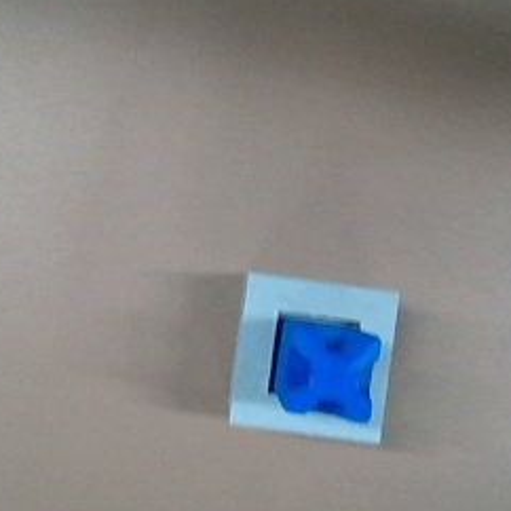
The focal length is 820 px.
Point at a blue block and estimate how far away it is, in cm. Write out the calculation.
Position in the image: (324, 362)
Opposite edges: (275, 362), (369, 376)
Size in the image = √((369 - 275)² + (376 - 362)²) = 95 px
True size ≈ 5.4 cm
Distance = focal length × true size / size in the image = 820 × 5.4 / 95 = 46.6 cm
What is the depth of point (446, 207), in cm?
56.3
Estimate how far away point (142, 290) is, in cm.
56.0
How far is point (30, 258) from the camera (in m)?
0.560
